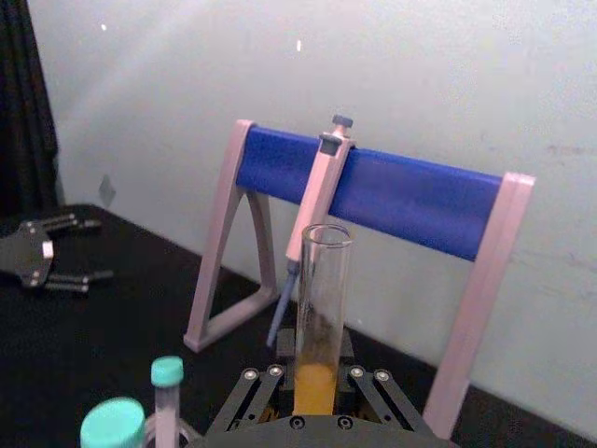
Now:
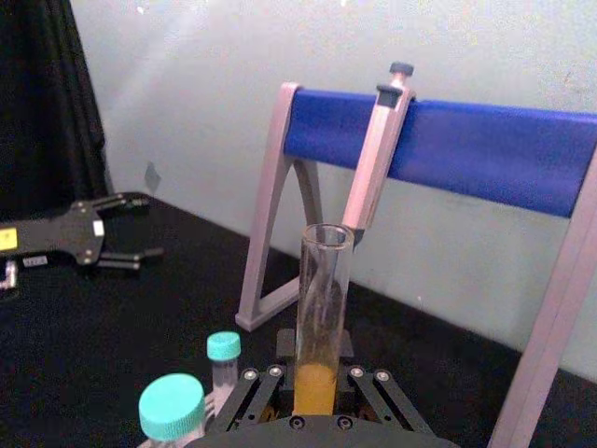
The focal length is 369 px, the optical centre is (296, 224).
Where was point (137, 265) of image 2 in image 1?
[86, 288]
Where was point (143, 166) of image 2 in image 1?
[98, 179]
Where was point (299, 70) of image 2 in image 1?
[255, 106]
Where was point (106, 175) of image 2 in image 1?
[58, 186]
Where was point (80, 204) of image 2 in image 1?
[29, 224]
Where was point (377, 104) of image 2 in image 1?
[320, 150]
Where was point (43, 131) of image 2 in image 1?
out of view
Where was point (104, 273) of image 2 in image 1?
[50, 295]
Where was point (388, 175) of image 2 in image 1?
[329, 213]
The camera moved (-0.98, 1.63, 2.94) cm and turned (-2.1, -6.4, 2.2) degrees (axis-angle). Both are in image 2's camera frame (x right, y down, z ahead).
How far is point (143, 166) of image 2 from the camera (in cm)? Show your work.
Same point in image 1: (98, 179)
Lens distortion: small
Without the rotation = (98, 179) rotated by (2.1, 6.4, -2.2) degrees = (146, 174)
Parallax in y = 174 - 166 = 8 px, too small to triangulate
Depth by eye ≈ 83.4 cm
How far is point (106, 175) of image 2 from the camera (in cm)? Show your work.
Same point in image 1: (58, 186)
Lens distortion: small
Without the rotation = (58, 186) rotated by (2.1, 6.4, -2.2) degrees = (110, 183)
Parallax in y = 183 - 175 = 8 px, too small to triangulate
Depth by eye ≈ 95.6 cm
